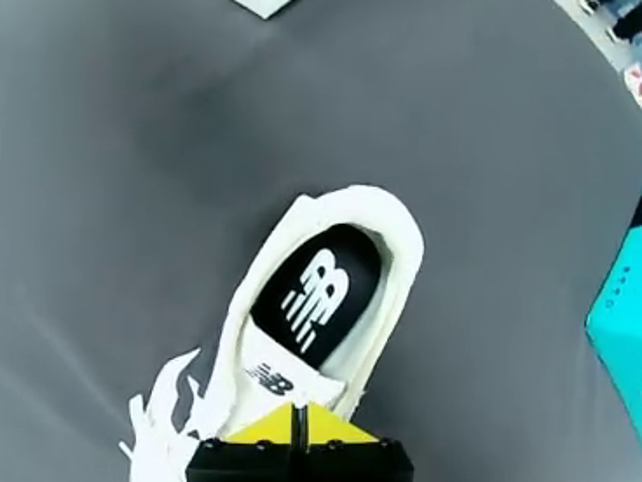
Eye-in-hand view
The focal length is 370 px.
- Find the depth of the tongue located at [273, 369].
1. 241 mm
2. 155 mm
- 2
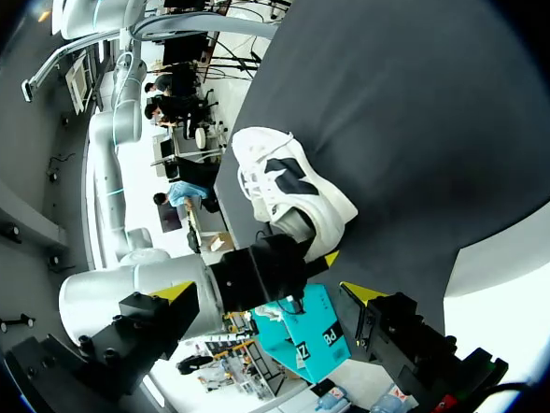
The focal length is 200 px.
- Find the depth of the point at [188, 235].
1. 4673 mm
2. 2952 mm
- 2
